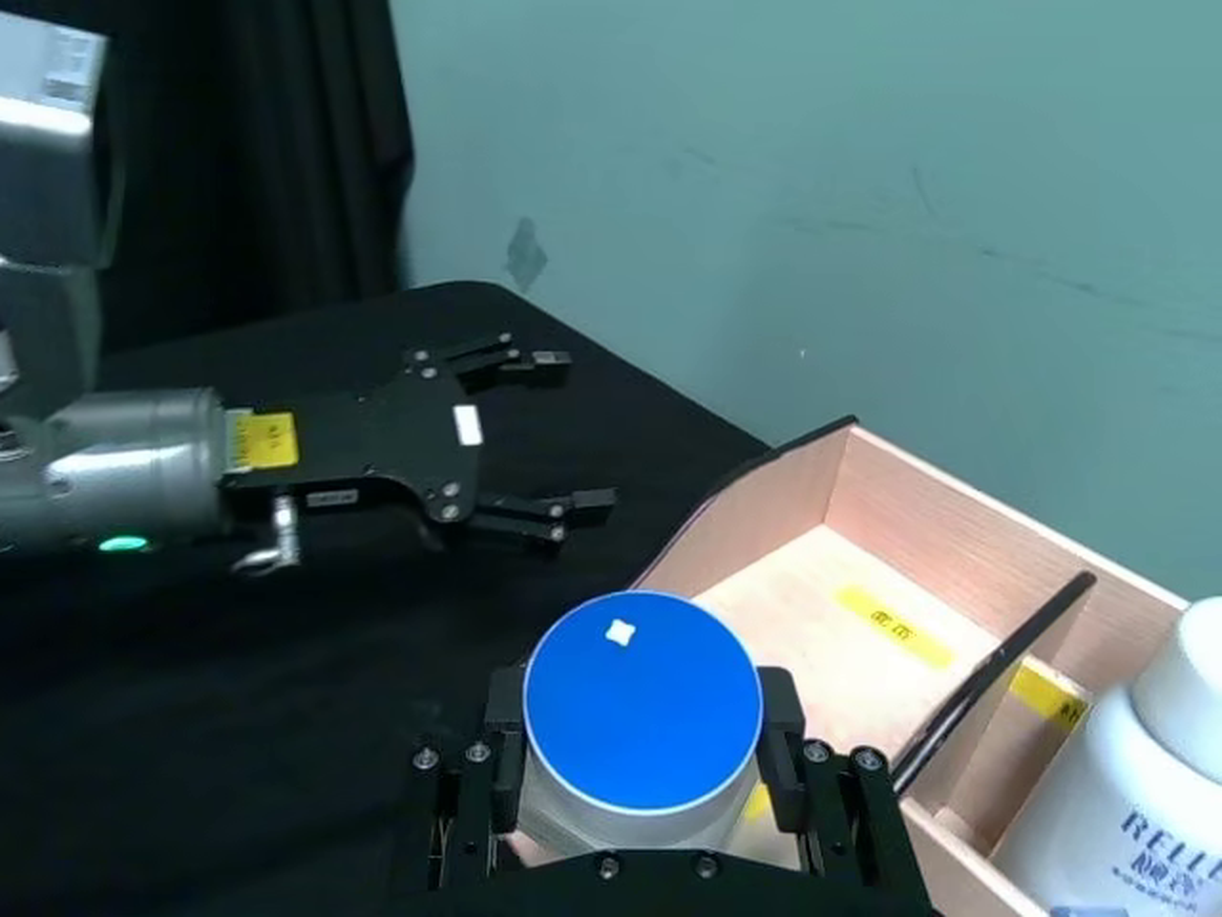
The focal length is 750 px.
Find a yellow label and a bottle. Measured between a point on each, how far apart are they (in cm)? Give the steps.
Yellow label: at (923, 644), depth ≈ 29.4 cm
Bottle: at (1117, 831), depth ≈ 17.1 cm
Offset across the image ≈ 1.4 cm
Depth offset = 29.4 - 17.1 = 12.3 cm
Total distance = sqrt(offset across the image^2 + depth offset^2) = sqrt(1.4^2 + 12.3^2) = 12.4 cm
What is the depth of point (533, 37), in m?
0.627
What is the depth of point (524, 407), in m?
0.593
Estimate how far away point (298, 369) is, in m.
0.632
